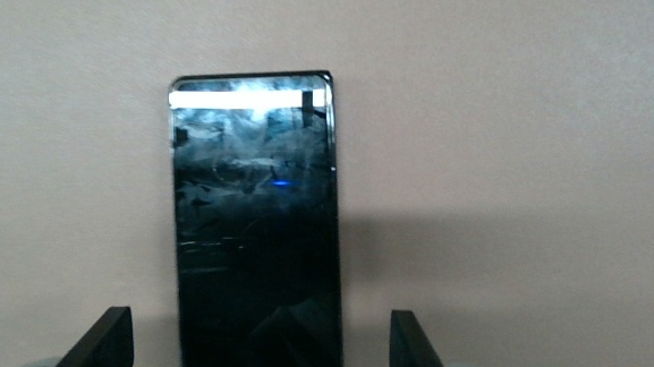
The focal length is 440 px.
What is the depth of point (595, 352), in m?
0.205
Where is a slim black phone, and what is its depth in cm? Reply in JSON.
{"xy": [252, 136], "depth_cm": 19.1}
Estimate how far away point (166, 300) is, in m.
0.202
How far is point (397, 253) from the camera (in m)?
0.203
